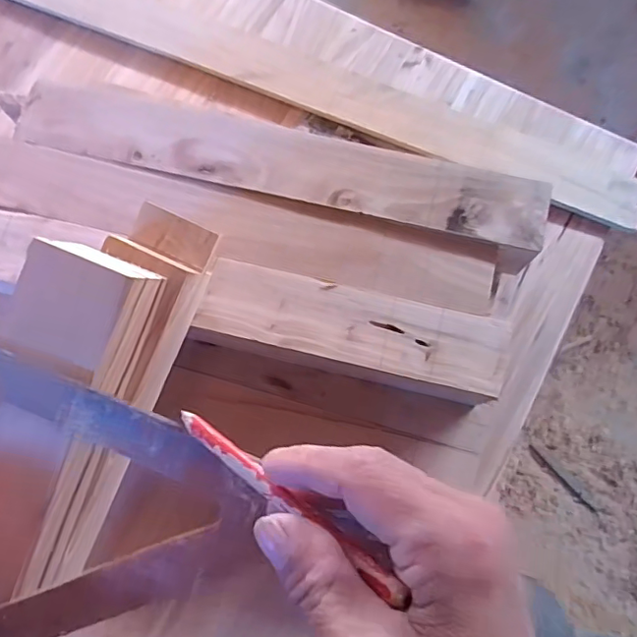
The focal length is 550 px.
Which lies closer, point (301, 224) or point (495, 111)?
point (301, 224)

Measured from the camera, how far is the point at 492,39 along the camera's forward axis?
1.154 meters

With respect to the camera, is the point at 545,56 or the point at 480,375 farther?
the point at 545,56

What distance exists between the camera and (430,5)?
119.5cm

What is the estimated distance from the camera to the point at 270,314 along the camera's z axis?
409 millimetres

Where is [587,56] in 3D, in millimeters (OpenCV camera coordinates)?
(578, -563, 1192)

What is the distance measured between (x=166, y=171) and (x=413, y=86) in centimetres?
30.4

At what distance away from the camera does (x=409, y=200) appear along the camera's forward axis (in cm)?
42.5

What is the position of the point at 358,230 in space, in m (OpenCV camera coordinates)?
(0.031, -0.068, 0.423)

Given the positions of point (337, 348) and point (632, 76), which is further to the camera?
point (632, 76)

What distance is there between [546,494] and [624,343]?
0.330 metres

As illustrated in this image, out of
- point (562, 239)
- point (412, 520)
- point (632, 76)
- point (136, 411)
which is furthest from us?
point (632, 76)

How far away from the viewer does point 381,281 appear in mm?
416

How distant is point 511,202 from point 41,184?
0.371m

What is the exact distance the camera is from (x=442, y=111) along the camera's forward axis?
0.577 meters

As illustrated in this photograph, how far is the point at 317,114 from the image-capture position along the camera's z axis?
22.69 inches

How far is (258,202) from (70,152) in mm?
161

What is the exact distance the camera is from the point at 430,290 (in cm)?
41.4

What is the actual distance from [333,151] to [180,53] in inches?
11.12

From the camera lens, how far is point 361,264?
41.8cm

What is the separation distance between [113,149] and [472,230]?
0.953 ft

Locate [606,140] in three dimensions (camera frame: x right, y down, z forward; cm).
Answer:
(29.8, -18.5, 57.3)

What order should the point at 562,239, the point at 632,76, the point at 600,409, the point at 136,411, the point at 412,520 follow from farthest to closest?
the point at 632,76 > the point at 600,409 > the point at 562,239 > the point at 136,411 > the point at 412,520
